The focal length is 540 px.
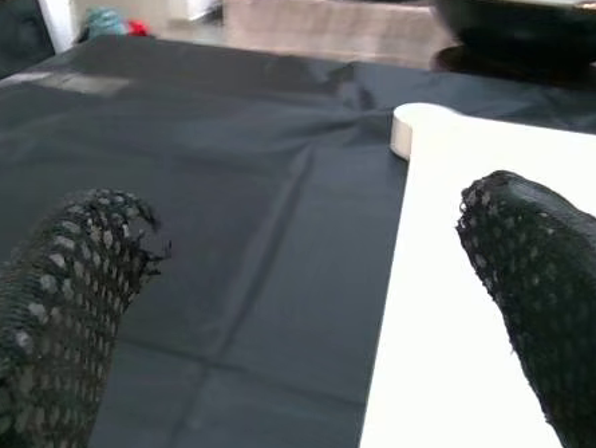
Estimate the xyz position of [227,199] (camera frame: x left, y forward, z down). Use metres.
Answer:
(0.048, 0.366, -0.017)

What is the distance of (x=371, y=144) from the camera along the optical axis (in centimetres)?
46.5

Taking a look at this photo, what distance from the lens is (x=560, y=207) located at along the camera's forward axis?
0.08 metres

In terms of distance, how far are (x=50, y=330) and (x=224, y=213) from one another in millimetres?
289

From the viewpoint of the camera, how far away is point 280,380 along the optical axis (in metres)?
0.24

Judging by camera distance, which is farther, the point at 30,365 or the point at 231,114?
the point at 231,114

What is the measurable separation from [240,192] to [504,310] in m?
0.30

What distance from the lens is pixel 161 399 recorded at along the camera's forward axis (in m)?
0.23

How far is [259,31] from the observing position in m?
1.16

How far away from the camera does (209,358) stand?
0.813ft

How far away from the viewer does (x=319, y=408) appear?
23.2 centimetres

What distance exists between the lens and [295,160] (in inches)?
16.70

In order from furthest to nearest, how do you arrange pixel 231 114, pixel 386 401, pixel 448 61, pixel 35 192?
pixel 448 61 → pixel 231 114 → pixel 35 192 → pixel 386 401

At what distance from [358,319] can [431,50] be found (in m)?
0.95

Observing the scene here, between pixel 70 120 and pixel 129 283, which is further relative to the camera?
pixel 70 120

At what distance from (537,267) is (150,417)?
0.18 meters

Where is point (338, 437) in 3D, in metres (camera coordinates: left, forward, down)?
(-0.015, 0.221, 0.084)

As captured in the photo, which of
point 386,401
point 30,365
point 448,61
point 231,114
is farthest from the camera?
point 448,61

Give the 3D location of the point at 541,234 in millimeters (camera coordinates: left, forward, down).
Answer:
(-34, 79, 1)

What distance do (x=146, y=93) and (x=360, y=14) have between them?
71.2cm

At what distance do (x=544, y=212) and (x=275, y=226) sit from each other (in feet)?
0.89

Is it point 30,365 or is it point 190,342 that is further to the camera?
point 190,342

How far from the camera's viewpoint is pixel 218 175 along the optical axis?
15.52 inches
